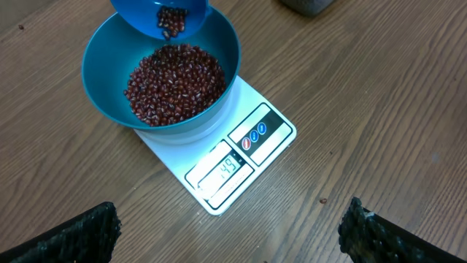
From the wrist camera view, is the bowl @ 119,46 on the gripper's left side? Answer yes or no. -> yes
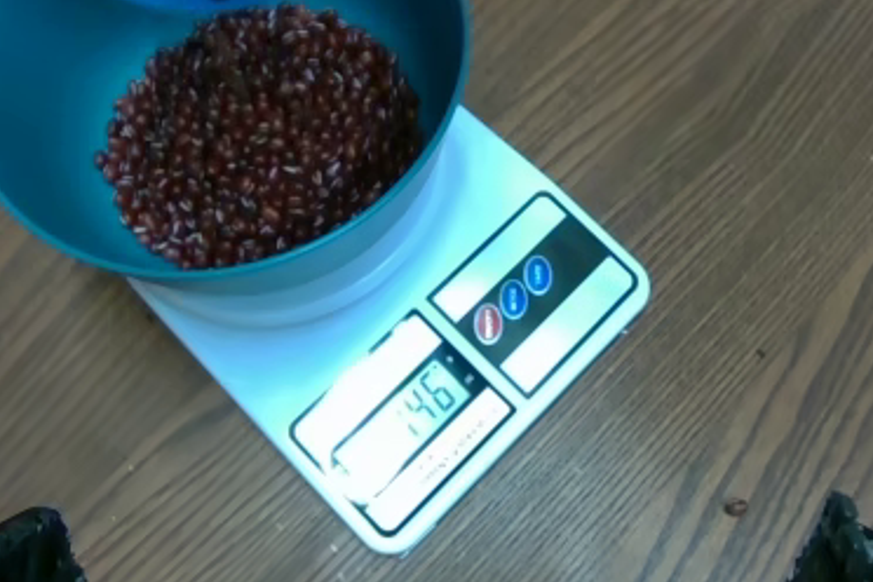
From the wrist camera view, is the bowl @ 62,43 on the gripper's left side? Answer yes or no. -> yes
